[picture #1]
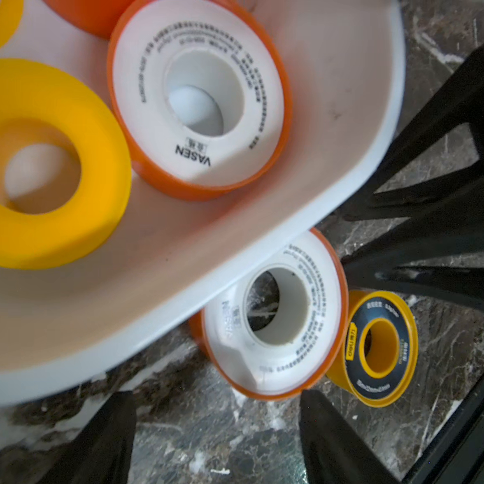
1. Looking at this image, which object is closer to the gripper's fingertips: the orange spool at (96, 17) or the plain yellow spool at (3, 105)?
The plain yellow spool.
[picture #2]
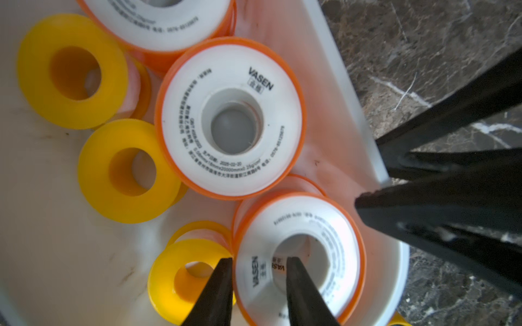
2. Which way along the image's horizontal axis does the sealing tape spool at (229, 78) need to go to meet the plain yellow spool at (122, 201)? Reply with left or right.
Left.
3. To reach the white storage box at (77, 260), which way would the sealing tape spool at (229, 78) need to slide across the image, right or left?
Left.
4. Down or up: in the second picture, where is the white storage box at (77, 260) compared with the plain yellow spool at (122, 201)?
Down.
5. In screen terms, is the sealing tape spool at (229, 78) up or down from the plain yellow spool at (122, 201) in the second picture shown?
Up.
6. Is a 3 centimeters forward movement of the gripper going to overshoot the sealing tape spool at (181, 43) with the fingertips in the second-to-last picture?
Nope.
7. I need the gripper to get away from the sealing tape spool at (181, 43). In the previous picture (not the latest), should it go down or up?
Down.
